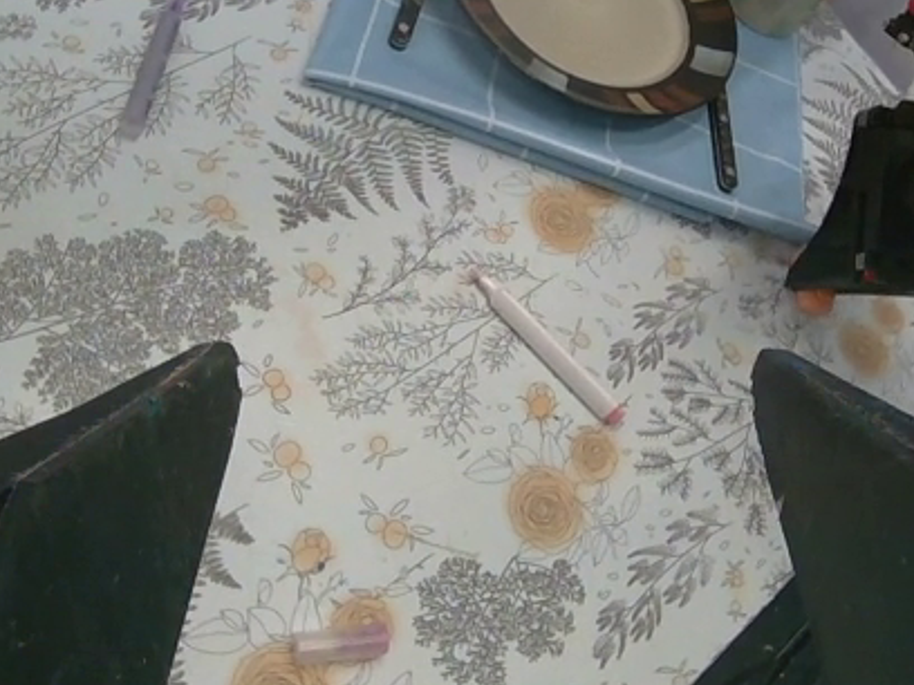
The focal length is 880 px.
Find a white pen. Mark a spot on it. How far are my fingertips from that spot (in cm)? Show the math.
Where the fingertips would meet: at (494, 367), depth ≈ 14.9 cm
White pen: at (572, 374), depth ≈ 46.8 cm
Ahead = object depth - fingertip depth = 46.8 - 14.9 = 31.9 cm
Right of the fingertips ≈ 3.9 cm
Down from the fingertips ≈ 4.3 cm
Straight-line distance = √(ahead² + right² + down²) = √(31.9² + 3.9² + 4.3²) = 32.4 cm
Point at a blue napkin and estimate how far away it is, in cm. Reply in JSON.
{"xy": [453, 83], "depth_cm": 53.0}
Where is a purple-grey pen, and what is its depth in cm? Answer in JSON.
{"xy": [164, 39], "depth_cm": 46.7}
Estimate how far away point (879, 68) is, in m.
0.726
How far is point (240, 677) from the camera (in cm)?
34.9
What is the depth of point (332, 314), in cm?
43.7
